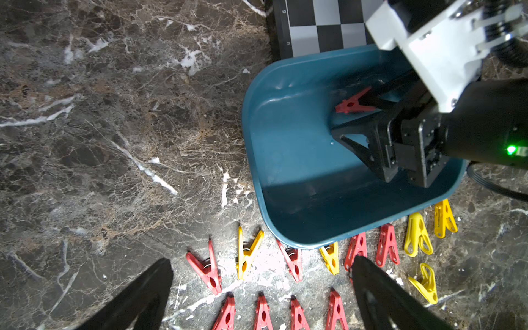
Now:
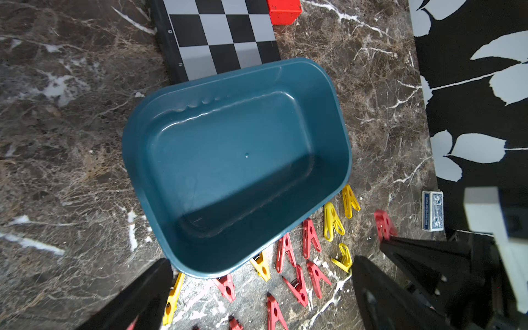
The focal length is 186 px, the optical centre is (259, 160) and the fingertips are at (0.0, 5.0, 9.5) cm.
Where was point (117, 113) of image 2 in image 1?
[227, 86]
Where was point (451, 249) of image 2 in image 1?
out of view
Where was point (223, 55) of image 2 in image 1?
[328, 36]
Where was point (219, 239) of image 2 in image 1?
[295, 217]
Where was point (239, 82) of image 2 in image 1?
[341, 62]
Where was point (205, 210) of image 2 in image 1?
[285, 187]
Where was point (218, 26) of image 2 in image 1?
[328, 7]
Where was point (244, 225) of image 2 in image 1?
[320, 211]
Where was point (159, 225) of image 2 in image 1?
[260, 186]
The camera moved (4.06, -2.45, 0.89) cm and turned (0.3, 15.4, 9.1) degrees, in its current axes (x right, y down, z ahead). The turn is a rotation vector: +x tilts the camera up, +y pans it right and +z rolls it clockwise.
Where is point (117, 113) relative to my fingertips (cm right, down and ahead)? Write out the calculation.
In image 1: (227, 86)
Lens distortion: small
With the camera's turn undone = (227, 86) rotated by (-0.3, -15.4, -9.1) degrees = (159, 91)
Disparity in x = 159 - 117 = 42 px
Pixels from centre = 159 - 259 = -100 px
Depth = (focal length × move right - pixels from centre × move ahead) / disparity = (186 × 4.06 - (-100) × 0.89) / 42 = (755.16 - (-89)) / 42 = 844.16 / 42 = 20.1 cm
Right of the camera ≈ -15.4 cm
Down from the camera ≈ -4.7 cm
From the fingertips = (right, down, depth) - fingertips = (-15.4, -4.7, 20.1) - (0.0, 5.0, 9.5) = (-15.4, -9.7, 10.6) cm
Would closing now pinch that exact spot? no
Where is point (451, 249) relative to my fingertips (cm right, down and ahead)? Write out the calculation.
In image 1: out of view, so can't triangulate
Depth ≈ 20.3 cm
Right of the camera ≈ 21.2 cm
Down from the camera ≈ 9.1 cm
From the fingertips = (right, down, depth) - fingertips = (21.2, 9.1, 20.3) - (0.0, 5.0, 9.5) = (21.2, 4.1, 10.8) cm
Would closing now pinch that exact spot? no
